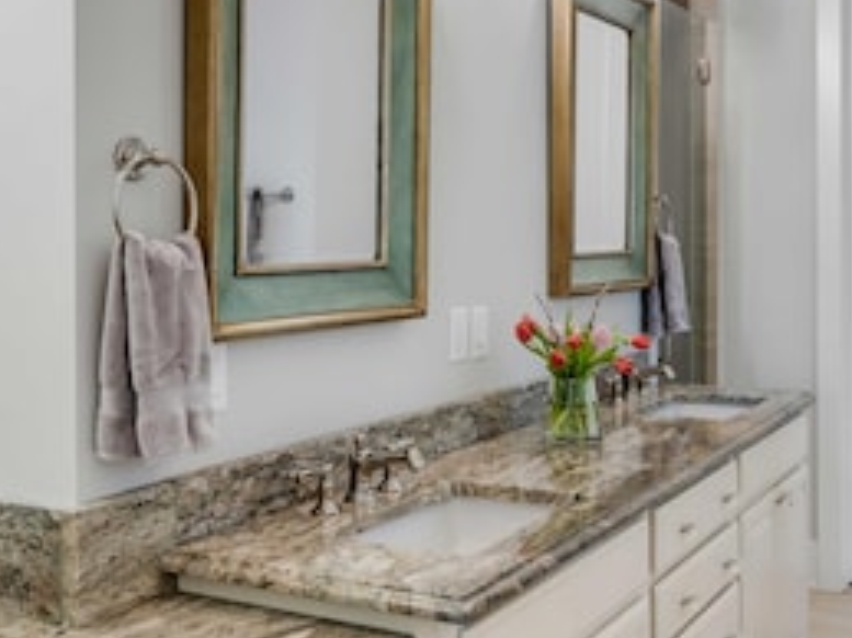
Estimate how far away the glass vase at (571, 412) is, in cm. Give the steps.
Edges: (575, 377), (575, 443)
Real size ≈ 15.1 cm
Size in the image = 443 - 377 = 66 px
Focal length ≈ 1120 px
Distance = focal length · real size / size in the image = 1120 · 15.1 / 66 = 256.2 cm
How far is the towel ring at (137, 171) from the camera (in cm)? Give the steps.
Edges: (134, 135), (134, 232)
Real size ≈ 14.2 cm
Size in the image = 232 - 135 = 97 px
Distance = focal length · real size / size in the image = 1120 · 14.2 / 97 = 164.0 cm
